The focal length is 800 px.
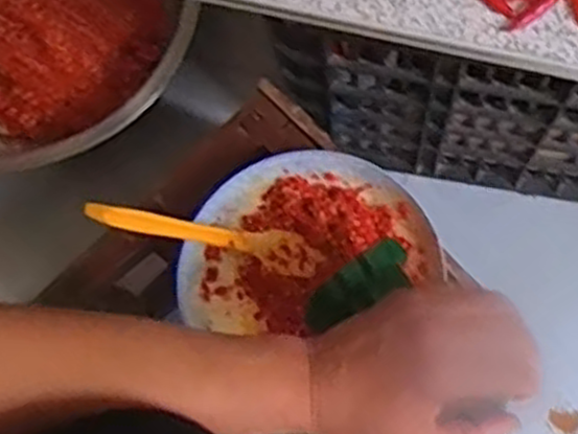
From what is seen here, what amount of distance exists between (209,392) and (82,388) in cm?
6.6

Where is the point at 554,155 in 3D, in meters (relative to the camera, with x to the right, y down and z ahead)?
(0.256, -0.060, 0.751)

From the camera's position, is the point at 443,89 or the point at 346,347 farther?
the point at 443,89

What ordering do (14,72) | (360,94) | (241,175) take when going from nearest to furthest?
(241,175)
(360,94)
(14,72)

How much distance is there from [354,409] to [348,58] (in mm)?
319

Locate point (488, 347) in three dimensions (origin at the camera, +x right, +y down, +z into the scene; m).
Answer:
(0.110, 0.072, 0.428)

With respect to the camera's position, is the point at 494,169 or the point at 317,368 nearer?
the point at 317,368

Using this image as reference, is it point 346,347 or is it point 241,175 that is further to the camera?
point 241,175

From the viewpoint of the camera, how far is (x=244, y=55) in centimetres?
94.2

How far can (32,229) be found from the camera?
0.823 metres

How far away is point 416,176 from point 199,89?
0.929 ft

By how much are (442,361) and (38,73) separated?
1.949ft

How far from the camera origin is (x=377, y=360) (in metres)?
0.432

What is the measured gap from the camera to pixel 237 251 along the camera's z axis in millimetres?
610

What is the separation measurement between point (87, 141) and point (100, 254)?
0.537 ft

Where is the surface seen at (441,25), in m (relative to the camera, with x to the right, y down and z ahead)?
(0.106, -0.132, 0.554)

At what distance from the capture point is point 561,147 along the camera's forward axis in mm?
727

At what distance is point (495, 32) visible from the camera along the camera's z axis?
0.547 metres

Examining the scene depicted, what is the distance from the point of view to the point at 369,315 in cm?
46.0

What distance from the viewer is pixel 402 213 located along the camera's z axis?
61.4 centimetres

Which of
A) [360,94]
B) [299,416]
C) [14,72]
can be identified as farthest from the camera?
[14,72]

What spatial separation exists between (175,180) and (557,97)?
32.3cm

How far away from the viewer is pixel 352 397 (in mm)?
428
